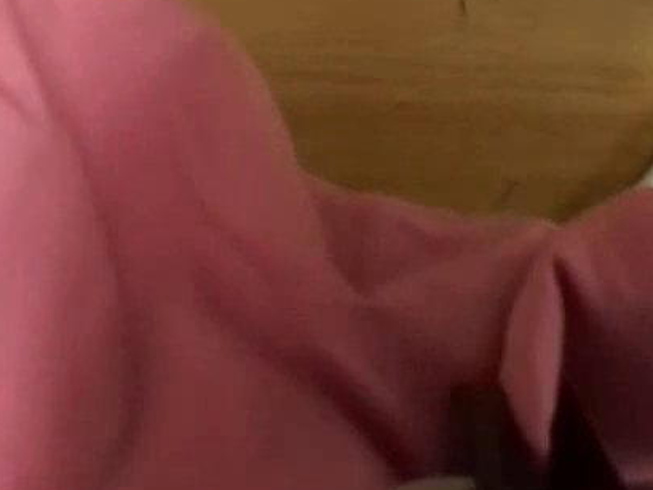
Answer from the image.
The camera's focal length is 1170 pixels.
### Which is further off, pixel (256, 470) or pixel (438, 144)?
pixel (438, 144)

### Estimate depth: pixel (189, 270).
19.3 centimeters

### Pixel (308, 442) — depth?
18.5 centimeters

